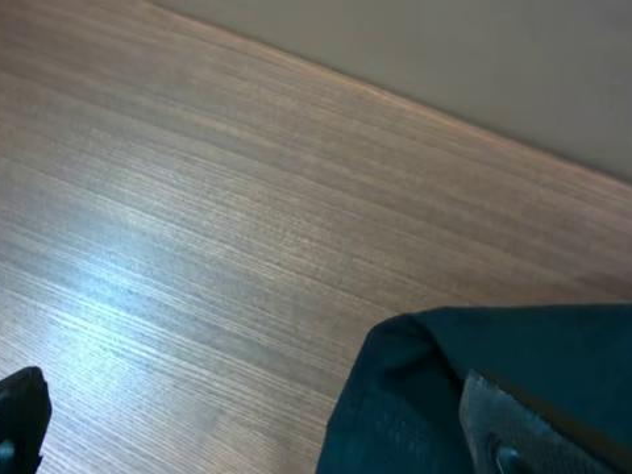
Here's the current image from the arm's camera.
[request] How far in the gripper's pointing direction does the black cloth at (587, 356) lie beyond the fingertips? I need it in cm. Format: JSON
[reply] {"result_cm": 13.3}
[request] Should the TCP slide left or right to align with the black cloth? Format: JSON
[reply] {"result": "right"}
